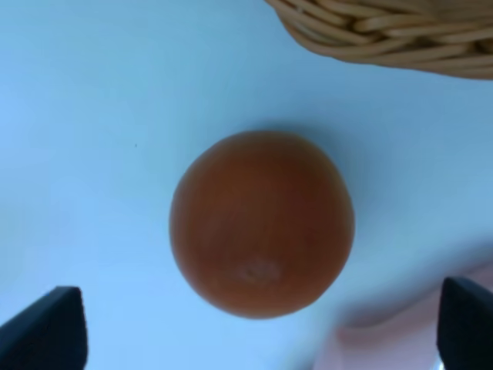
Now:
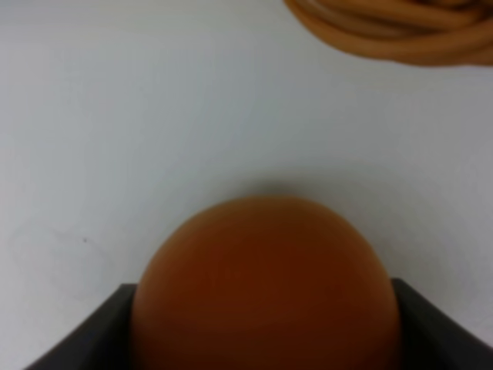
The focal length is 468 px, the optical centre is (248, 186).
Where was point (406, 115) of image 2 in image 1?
[367, 84]
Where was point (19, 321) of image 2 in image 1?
[77, 196]
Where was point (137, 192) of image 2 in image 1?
[168, 116]
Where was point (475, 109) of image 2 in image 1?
[418, 86]
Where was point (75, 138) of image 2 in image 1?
[127, 72]
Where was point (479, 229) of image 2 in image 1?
[407, 173]
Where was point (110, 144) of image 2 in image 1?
[152, 79]
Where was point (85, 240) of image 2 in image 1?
[128, 146]
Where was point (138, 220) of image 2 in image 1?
[166, 137]
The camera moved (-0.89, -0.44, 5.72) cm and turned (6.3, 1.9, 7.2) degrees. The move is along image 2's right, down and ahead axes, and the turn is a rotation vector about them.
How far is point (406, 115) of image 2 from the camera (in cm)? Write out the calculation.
Same point in image 1: (367, 84)
Lens distortion: small
Corrected for the turn = (367, 84) rotated by (-6.3, -1.9, -7.2) degrees = (338, 125)
Parallax in x = 338 - 406 = -68 px
Pixels from centre = 338 - 248 = 90 px
Depth = (focal length × move right - pixels from centre × move ahead) / parallax = (468 × (-0.89) - 90 × 5.72) / (-68) = (-416.52 - 514.8) / (-68) = -931.32 / (-68) = 13.7 cm
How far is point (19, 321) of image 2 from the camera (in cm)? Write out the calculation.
Same point in image 1: (77, 196)
Lens distortion: small
Corrected for the turn = (77, 196) rotated by (-6.3, -1.9, -7.2) degrees = (63, 271)
Parallax in y = 271 - 321 = -50 px
Pixels from centre = 271 - 186 = 85 px
Depth = (focal length × move down - pixels from centre × move ahead) / parallax = (468 × (-0.44) - 85 × 5.72) / (-50) = (-205.92 - 486.2) / (-50) = -692.12 / (-50) = 13.8 cm
